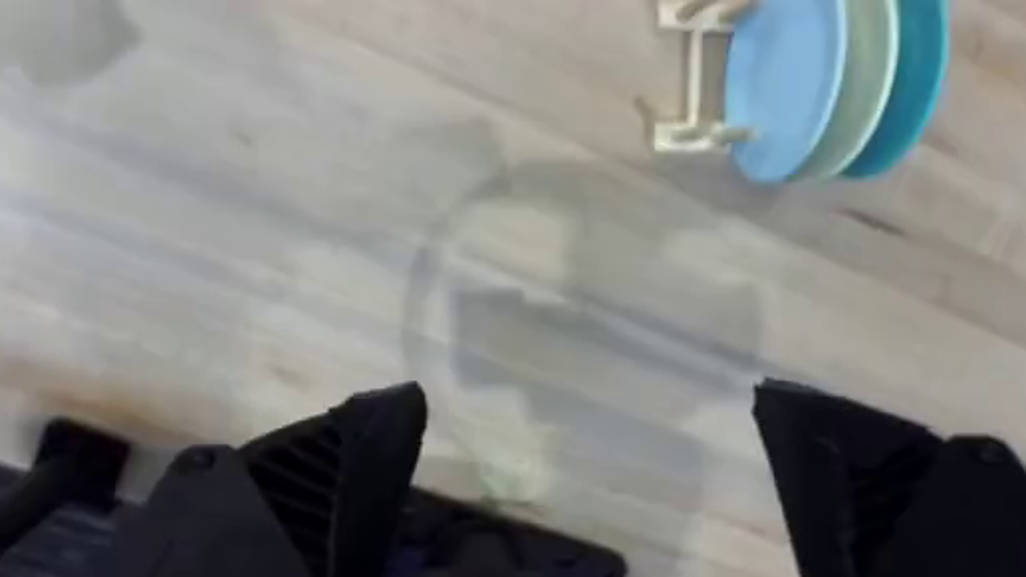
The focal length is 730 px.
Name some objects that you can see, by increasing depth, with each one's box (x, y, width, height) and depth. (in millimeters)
- blue plate: [843, 0, 106, 178]; 339 mm
- pale green plate: [792, 0, 107, 178]; 341 mm
- blue plate: [724, 0, 123, 182]; 367 mm

